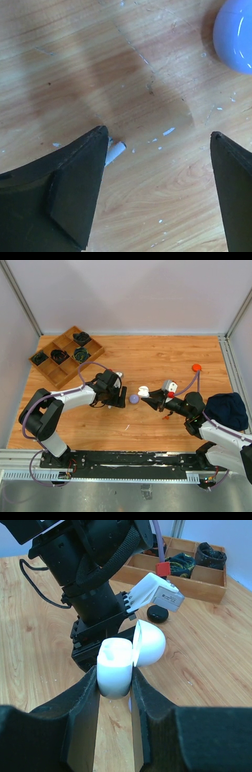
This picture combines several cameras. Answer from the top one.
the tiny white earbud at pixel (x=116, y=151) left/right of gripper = Left
